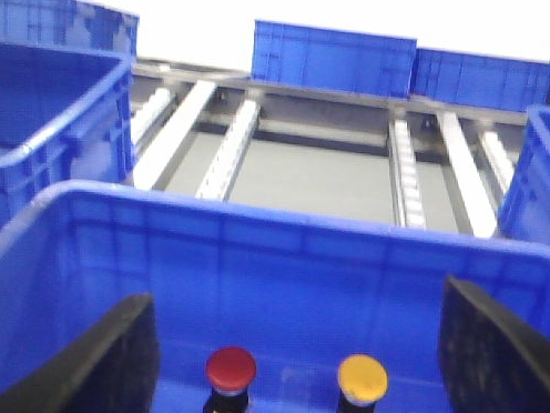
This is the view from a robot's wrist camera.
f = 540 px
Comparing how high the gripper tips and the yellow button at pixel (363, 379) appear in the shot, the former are higher.
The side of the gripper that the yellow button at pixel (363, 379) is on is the right.
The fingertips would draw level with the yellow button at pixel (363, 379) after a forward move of 23 cm.
